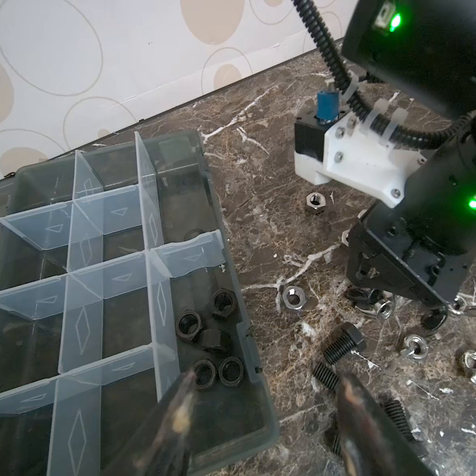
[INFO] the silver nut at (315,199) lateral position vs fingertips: right: 6 centimetres
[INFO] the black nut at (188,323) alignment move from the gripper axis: left: 7 centimetres, then down: 8 centimetres
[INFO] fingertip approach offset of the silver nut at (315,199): 24 centimetres
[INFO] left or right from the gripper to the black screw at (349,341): right
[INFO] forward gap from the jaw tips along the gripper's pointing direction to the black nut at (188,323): 12 centimetres
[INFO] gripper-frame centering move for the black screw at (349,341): right: 7 centimetres, then down: 9 centimetres
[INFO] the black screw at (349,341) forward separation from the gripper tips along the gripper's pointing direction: 10 centimetres
